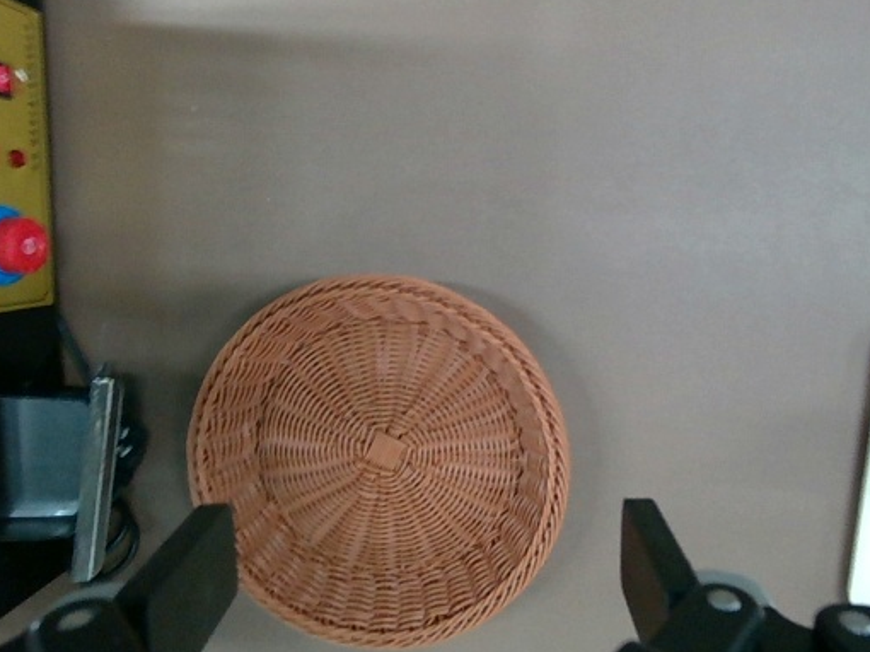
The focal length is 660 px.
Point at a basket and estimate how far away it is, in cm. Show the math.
Location: (379, 432)
Endpoints: (286, 294), (476, 623)
Apparent size = sqrt((476 - 286)**2 + (623 - 294)**2) = 380 px
Physical size ~ 29.1 cm
Depth = focal length * physical size / apparent size = 660 * 29.1 / 380 = 50.5 cm
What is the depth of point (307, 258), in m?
0.541
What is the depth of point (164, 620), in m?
0.113
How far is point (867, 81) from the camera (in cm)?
52.1
